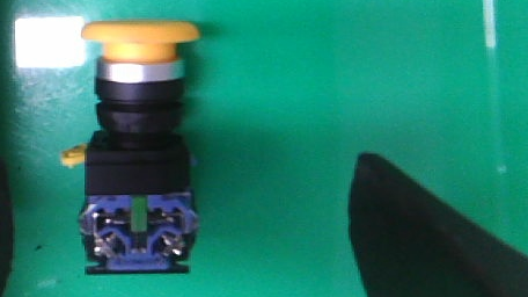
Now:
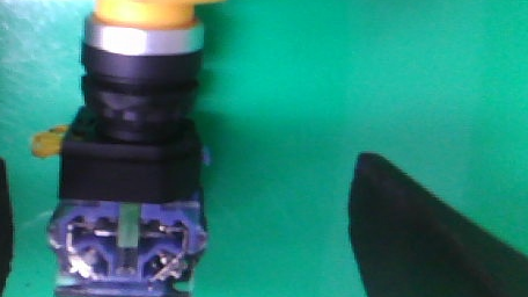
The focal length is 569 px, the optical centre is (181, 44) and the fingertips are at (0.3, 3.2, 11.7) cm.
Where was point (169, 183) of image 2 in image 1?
[167, 179]
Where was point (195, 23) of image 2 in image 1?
[177, 58]
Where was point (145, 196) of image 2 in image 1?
[149, 189]
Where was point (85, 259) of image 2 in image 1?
[107, 242]
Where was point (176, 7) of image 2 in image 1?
[162, 46]
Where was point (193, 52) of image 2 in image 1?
[178, 79]
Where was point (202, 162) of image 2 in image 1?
[190, 163]
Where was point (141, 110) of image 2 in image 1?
[142, 124]
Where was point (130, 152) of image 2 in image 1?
[136, 156]
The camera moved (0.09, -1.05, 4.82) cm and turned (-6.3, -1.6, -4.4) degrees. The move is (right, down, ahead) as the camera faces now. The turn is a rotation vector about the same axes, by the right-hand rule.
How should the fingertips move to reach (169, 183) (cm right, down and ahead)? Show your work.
In image 1: (167, 179)
Lens distortion: small
Corrected for the turn = (167, 179) rotated by (6.3, 1.6, 4.4) degrees = (175, 114)
Shift in y = 114 - 183 = -69 px
Pixels from centre = 114 - 44 = 70 px
Depth = (focal length * move down - pixels from centre * move ahead) / shift = (569 * (-1.05) - 70 * 4.82) / (-69) = (-597.45 - 337.4) / (-69) = -934.85 / (-69) = 13.5 cm
Right of the camera = (x - centre x) * depth / focal length = (169 - 181) * 13.5 / 569 = -0.3 cm
Down from the camera = (y - centre y) * depth / focal length = (183 - 44) * 13.5 / 569 = 3.3 cm
Offset = (right, down, depth) - fingertips = (-0.3, 3.3, 13.5) - (0.3, 3.2, 11.7) = (-0.6, 0.1, 1.8) cm
Is that point where the fingertips would close? no
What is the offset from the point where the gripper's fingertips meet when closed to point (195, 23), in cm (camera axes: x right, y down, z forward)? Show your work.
In image 1: (177, 58)
Lens distortion: small
Corrected for the turn = (177, 58) rotated by (6.3, 1.6, 4.4) degrees = (194, -4)
Shift in y = -4 - 23 = -27 px
Pixels from centre = -4 - 44 = -48 px
Depth = (focal length * move down - pixels from centre * move ahead) / shift = (569 * (-1.05) - (-48) * 4.82) / (-27) = (-597.45 - (-231.36)) / (-27) = -366.09 / (-27) = 13.6 cm
Right of the camera = (x - centre x) * depth / focal length = (195 - 181) * 13.6 / 569 = 0.3 cm
Down from the camera = (y - centre y) * depth / focal length = (23 - 44) * 13.6 / 569 = -0.5 cm
Offset = (right, down, depth) - fingertips = (0.3, -0.5, 13.6) - (0.3, 3.2, 11.7) = (0.0, -3.7, 1.9) cm
Is that point where the fingertips would close? no
